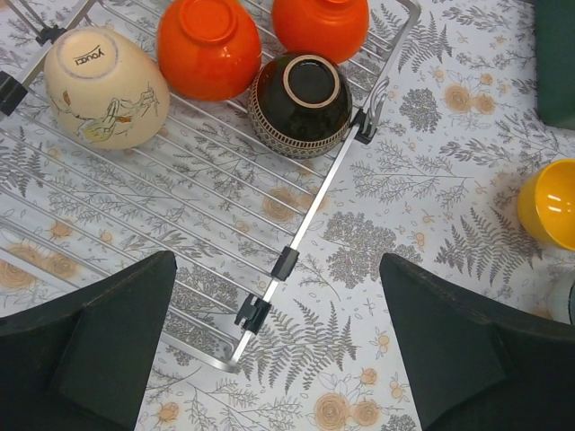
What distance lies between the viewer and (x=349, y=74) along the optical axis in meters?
0.449

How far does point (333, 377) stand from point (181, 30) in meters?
0.387

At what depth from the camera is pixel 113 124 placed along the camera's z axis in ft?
1.032

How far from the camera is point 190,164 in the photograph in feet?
1.308

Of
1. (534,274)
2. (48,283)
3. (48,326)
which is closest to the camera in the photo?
(48,326)

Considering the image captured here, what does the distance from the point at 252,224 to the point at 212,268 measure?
6.6 centimetres

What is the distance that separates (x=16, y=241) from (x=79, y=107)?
0.548 ft

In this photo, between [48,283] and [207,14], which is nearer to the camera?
[207,14]

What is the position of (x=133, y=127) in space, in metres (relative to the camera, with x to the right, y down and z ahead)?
(-0.137, -0.086, 0.327)

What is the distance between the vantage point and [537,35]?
0.503 meters

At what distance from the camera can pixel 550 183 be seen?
439mm

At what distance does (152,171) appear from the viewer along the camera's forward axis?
39.1cm

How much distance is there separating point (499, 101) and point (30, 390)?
577 mm

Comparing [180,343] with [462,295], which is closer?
[462,295]

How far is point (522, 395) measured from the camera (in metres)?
0.063

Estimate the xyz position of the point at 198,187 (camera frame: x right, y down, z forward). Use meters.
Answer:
(-0.093, -0.036, 0.397)

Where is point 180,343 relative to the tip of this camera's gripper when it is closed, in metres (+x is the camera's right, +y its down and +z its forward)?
(-0.094, 0.100, 0.183)

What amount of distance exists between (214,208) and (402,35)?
0.984 feet

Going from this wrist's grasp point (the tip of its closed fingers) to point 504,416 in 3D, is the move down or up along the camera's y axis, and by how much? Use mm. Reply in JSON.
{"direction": "down", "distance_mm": 22}

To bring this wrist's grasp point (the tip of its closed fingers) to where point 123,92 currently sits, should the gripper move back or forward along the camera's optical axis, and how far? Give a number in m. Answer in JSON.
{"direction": "forward", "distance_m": 0.152}

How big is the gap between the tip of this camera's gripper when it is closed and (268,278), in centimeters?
25.1

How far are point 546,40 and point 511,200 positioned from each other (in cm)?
23.4

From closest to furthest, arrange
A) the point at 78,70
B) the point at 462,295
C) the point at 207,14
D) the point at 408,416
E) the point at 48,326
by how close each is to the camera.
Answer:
1. the point at 48,326
2. the point at 462,295
3. the point at 78,70
4. the point at 207,14
5. the point at 408,416

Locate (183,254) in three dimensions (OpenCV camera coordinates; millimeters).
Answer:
(-105, 39, 383)

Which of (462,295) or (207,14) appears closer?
(462,295)

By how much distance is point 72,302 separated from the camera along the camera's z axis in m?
0.091

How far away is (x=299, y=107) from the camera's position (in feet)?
1.048
